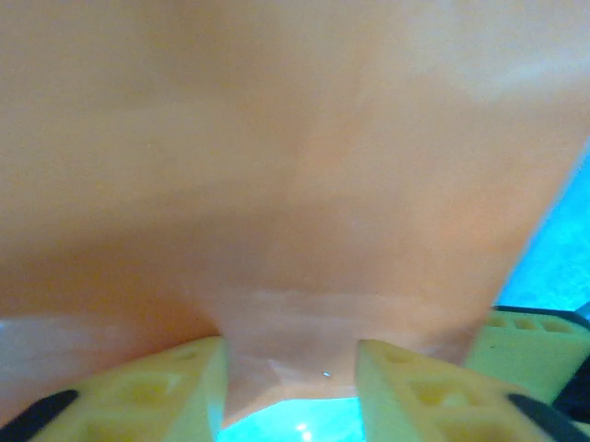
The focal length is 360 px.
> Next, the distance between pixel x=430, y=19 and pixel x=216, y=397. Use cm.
9.7cm.
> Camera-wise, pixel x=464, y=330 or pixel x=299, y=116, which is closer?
Pixel x=299, y=116.
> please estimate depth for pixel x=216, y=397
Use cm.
8.4cm.
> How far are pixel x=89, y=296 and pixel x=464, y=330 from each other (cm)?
13.7cm.
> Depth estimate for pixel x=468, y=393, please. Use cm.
6.7cm.
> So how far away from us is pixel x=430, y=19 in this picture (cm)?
7.7cm.
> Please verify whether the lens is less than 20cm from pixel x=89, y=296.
Yes.
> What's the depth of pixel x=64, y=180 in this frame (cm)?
6.7cm.
